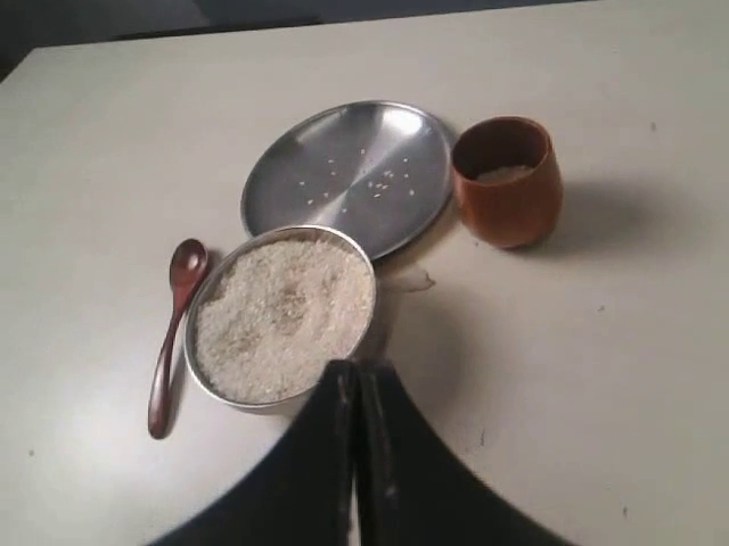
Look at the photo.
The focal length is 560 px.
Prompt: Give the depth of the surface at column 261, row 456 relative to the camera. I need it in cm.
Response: 38

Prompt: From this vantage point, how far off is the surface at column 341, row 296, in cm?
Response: 38

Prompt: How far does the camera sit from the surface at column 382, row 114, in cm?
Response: 54

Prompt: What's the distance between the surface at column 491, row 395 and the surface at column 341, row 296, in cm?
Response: 12

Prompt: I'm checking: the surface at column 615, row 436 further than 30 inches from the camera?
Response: Nope

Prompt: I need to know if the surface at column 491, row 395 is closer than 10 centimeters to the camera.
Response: Nope

